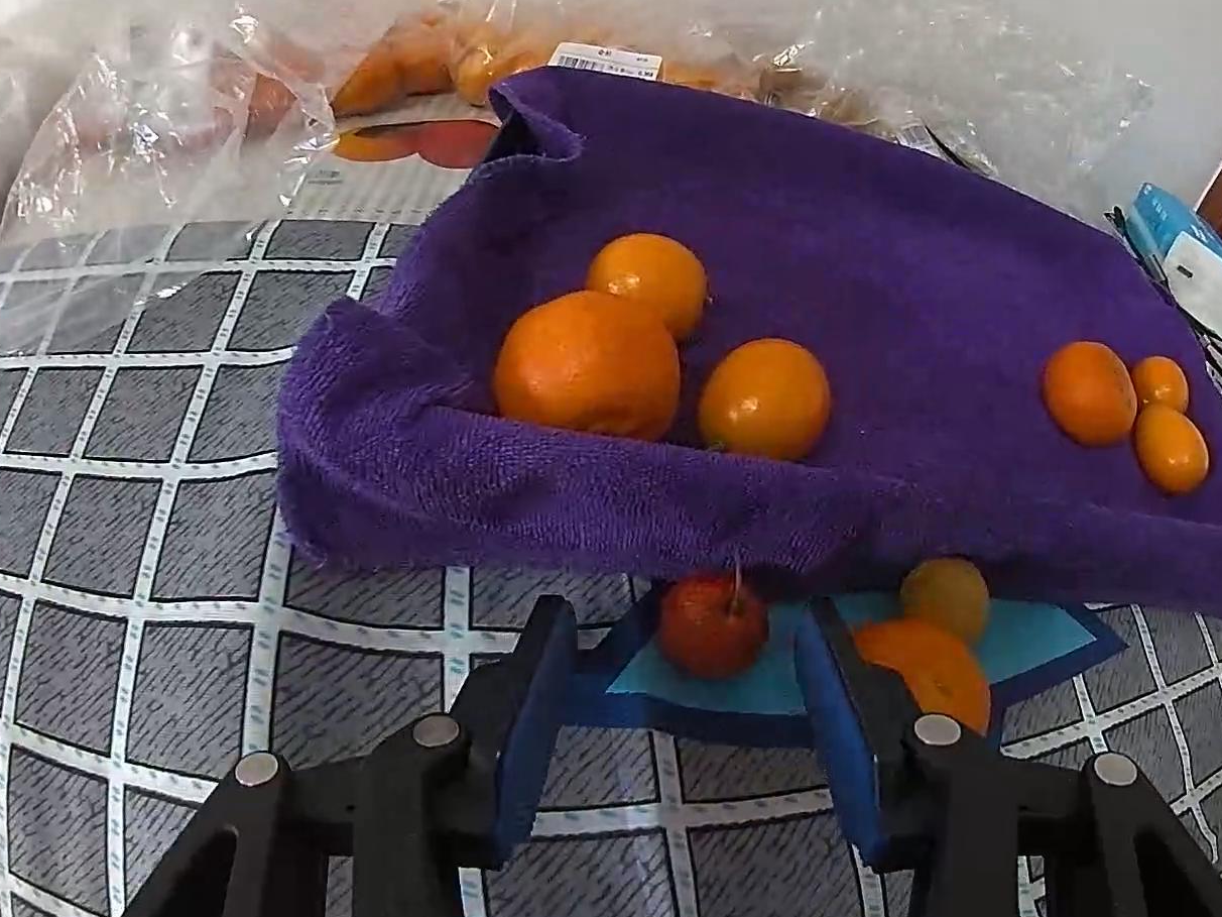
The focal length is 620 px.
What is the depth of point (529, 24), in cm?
26.2
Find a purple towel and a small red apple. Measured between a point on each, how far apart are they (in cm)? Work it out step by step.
Purple towel: pixel (933, 289), depth ≈ 24.4 cm
Small red apple: pixel (714, 620), depth ≈ 12.0 cm
Offset in the image plane ≈ 14.4 cm
Depth offset = 24.4 - 12.0 = 12.4 cm
Total distance = √(offset in the image plane² + depth offset²) = √(14.4² + 12.4²) = 19.0 cm
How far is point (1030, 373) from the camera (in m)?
0.22
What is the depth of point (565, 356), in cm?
12.3
